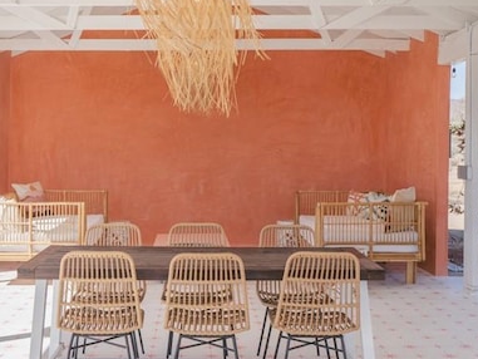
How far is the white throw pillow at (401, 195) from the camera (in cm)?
722.7
